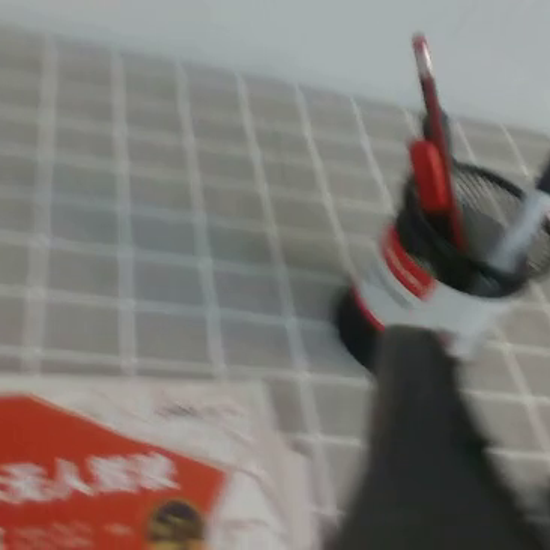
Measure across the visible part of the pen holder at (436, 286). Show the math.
True size ≈ 13.0 cm
Opposite edges: (356, 357), (516, 185)
Size in the image = √((516 − 356)² + (357 − 185)²) = 235 px
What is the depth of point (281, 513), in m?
0.388
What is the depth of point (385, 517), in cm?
7.0
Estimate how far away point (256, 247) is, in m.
0.561
